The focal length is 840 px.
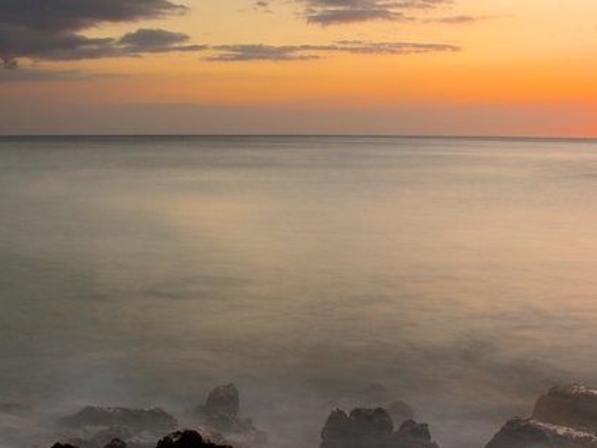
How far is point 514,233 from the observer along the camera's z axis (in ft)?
69.1

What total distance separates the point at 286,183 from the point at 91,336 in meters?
33.1

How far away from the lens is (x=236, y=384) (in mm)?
8080

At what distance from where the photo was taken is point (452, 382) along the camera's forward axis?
828 centimetres

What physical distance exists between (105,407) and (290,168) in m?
52.6

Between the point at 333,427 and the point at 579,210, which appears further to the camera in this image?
the point at 579,210

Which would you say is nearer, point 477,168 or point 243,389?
point 243,389

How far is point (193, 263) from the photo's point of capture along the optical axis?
15634mm

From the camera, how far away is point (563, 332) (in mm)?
10398

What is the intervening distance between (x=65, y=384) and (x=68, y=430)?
1.53 meters

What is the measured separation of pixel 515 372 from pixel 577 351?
1275mm

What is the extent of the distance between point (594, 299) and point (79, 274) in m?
8.24

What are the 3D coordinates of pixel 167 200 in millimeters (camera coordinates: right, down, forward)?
(-4951, -873, 31429)

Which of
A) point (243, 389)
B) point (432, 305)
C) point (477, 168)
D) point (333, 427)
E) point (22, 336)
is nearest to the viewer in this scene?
point (333, 427)

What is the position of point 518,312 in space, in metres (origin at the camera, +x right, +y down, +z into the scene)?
(3.00, 1.22, 11.57)

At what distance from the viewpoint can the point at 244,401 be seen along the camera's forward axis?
7534mm

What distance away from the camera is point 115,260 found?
15.7m

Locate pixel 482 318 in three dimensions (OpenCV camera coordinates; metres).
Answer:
(2.43, 1.25, 11.16)

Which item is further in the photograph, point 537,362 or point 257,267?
point 257,267

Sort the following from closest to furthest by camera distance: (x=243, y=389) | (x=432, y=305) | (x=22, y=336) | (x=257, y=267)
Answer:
(x=243, y=389)
(x=22, y=336)
(x=432, y=305)
(x=257, y=267)

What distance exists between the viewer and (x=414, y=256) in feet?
55.5

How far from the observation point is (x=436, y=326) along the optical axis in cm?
1065

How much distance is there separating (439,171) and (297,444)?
168 feet
